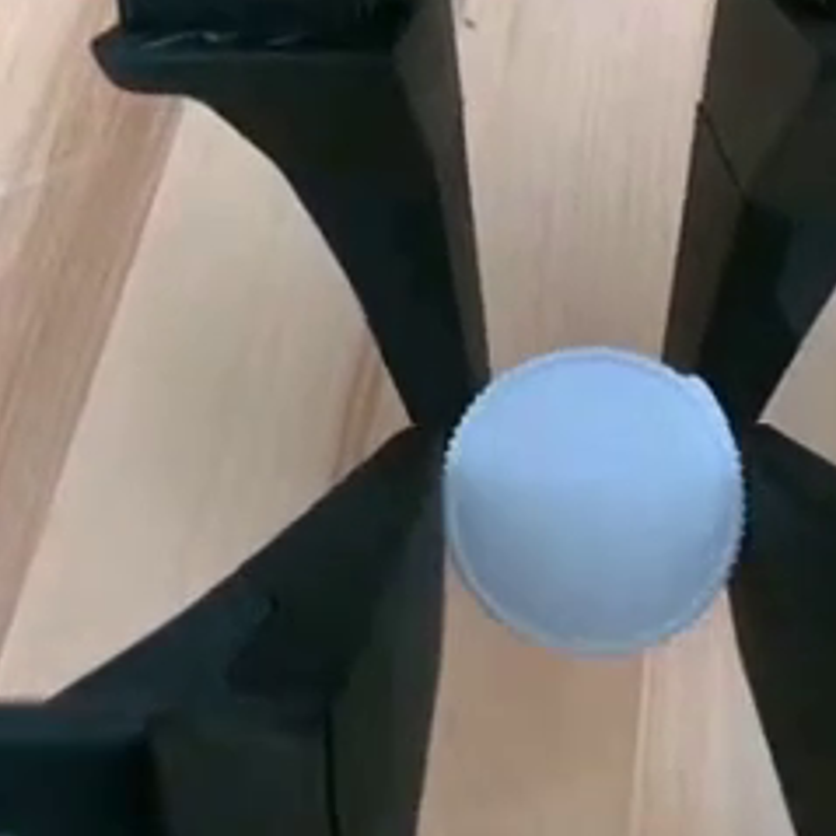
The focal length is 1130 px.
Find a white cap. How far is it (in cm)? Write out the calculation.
Pixel: (589, 449)
Edge pixels: (594, 351), (594, 652)
Size in the image = 652 - 351 = 301 px
Real size: about 2.5 cm
Distance from the camera = focal length * real size / size in the image = 1130 * 2.5 / 301 = 9.4 cm
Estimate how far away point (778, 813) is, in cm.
15.4
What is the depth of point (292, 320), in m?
0.189
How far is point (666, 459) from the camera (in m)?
0.095
